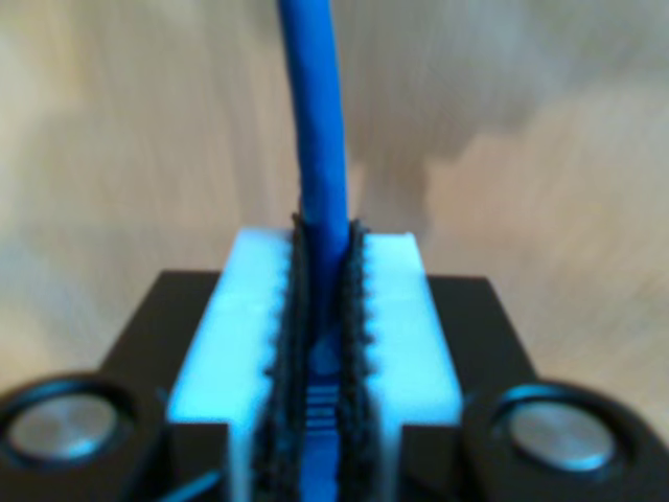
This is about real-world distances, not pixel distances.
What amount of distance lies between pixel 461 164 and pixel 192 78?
7.4 cm

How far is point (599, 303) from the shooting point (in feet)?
0.637

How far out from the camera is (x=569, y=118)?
16.4 cm

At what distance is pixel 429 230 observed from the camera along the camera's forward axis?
0.184m

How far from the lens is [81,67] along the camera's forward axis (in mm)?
166

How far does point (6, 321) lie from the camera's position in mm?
210

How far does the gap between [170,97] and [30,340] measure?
0.336 feet

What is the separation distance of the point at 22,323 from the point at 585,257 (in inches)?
7.04

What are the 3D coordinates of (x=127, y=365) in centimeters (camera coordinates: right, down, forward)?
(-2.5, 1.4, 7.6)

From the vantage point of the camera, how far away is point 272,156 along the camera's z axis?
0.574ft

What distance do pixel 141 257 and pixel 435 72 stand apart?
10.3 cm

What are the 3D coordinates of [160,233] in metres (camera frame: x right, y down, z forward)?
(-0.054, -0.005, 0.190)

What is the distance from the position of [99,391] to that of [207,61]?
11.7 cm

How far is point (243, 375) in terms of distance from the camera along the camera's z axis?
0.074 meters

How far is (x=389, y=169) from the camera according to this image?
17.4cm

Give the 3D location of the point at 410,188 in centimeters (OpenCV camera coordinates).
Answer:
(1.9, -1.7, 17.7)

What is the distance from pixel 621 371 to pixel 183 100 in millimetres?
159

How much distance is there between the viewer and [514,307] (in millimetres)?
196
